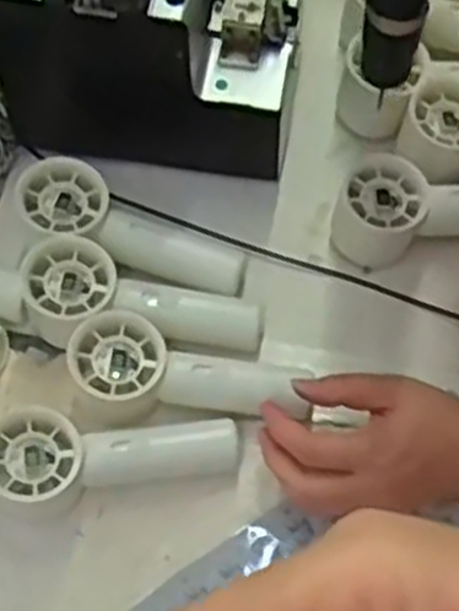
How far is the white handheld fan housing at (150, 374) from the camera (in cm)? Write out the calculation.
Opposite edges: (71, 377), (293, 372)
Actual span ~ 13.8 cm
Apparent span = sqrt((293 - 71)**2 + (377 - 372)**2) = 222 px
Focal length ~ 940 px
Distance = focal length * actual span / apparent span = 940 * 13.8 / 222 = 58.4 cm
